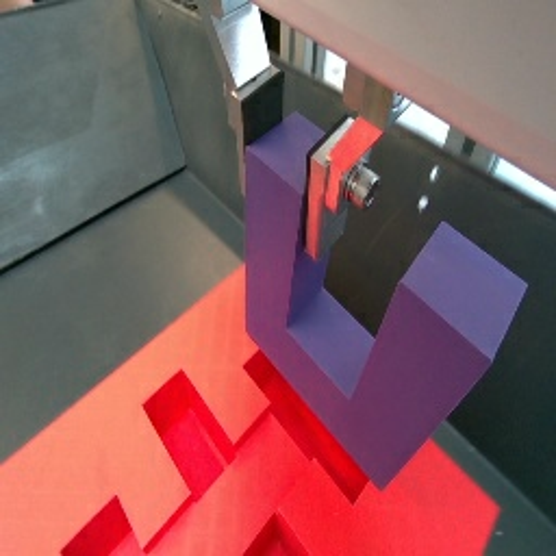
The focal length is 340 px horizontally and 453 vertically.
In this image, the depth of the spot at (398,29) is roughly 6.2 centimeters.
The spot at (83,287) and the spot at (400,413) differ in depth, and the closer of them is the spot at (400,413).
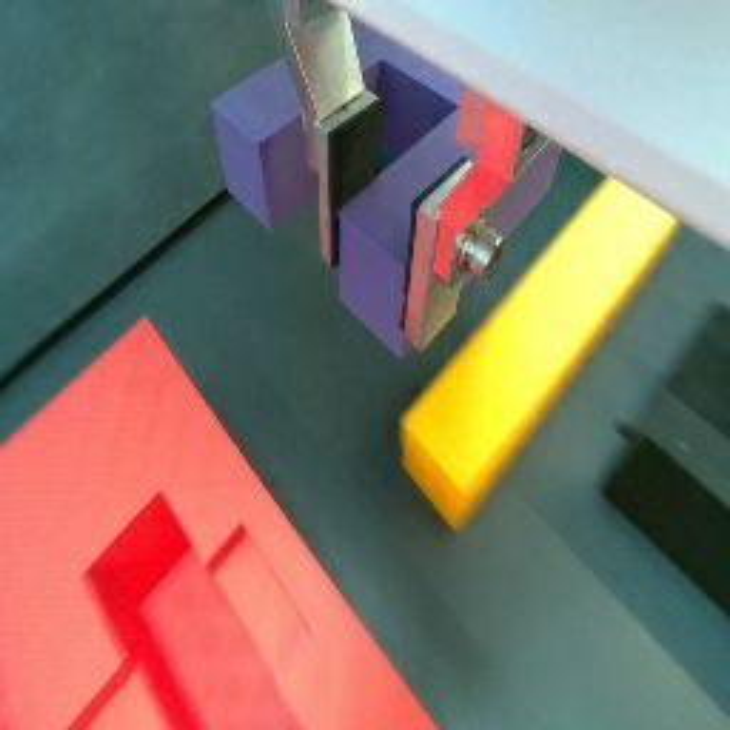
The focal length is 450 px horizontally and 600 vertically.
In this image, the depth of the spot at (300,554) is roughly 16.2 centimeters.
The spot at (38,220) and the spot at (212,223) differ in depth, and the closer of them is the spot at (38,220).
